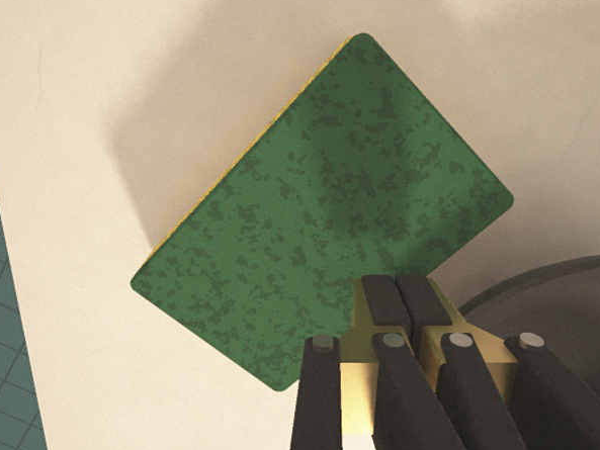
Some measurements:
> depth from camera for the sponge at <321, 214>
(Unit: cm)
Approximately 12.4 cm
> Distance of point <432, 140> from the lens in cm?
Approximately 11.5 cm
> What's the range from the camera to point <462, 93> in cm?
Approximately 13.4 cm
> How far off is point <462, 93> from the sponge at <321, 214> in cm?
Approximately 6.4 cm
